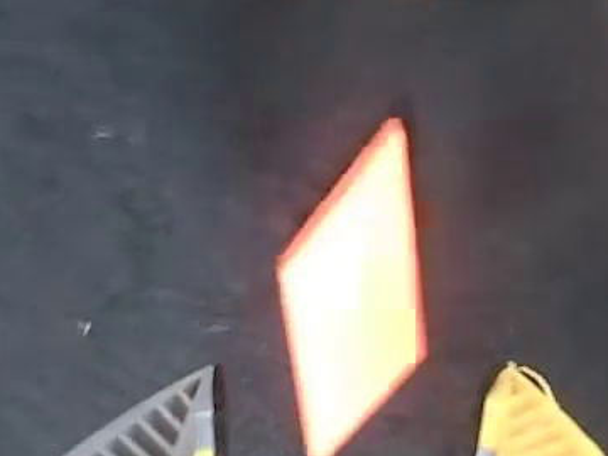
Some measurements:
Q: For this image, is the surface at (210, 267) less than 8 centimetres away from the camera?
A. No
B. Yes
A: A
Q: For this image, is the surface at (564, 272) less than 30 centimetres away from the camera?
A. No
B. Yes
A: B
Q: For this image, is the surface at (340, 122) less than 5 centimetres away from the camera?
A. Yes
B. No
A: B
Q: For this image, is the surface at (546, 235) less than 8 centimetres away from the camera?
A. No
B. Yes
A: A
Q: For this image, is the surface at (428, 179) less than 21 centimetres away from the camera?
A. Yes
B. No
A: A
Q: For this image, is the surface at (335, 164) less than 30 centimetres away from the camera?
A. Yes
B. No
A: A
